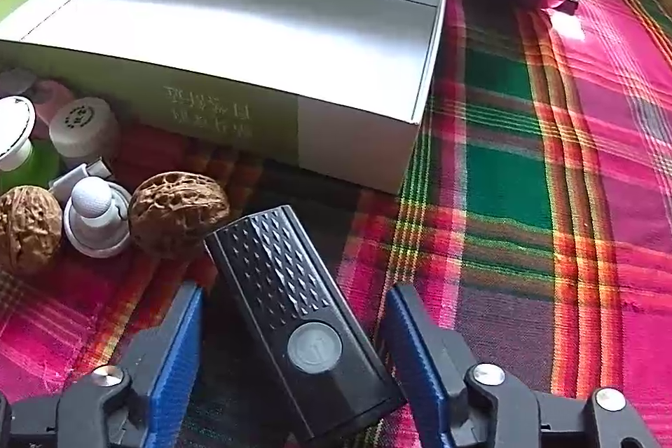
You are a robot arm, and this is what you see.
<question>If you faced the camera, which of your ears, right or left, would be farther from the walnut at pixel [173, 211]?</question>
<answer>left</answer>
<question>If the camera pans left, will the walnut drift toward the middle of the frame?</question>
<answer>yes</answer>
